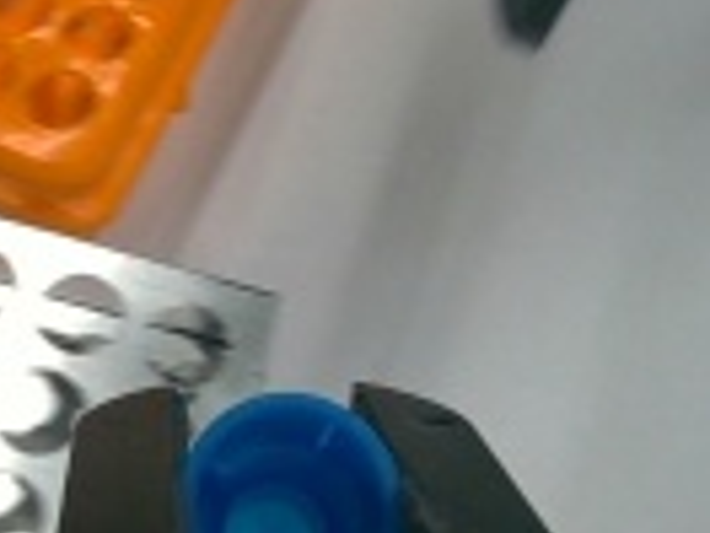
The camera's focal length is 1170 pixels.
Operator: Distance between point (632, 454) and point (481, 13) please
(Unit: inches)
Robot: approx. 5.8 inches
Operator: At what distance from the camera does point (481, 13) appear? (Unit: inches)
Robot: approx. 15.3 inches
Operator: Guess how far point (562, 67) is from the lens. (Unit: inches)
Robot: approx. 15.1 inches
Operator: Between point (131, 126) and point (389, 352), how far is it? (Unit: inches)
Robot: approx. 3.7 inches
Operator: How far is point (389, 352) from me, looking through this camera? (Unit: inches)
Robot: approx. 12.9 inches
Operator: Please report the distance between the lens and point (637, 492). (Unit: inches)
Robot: approx. 12.6 inches
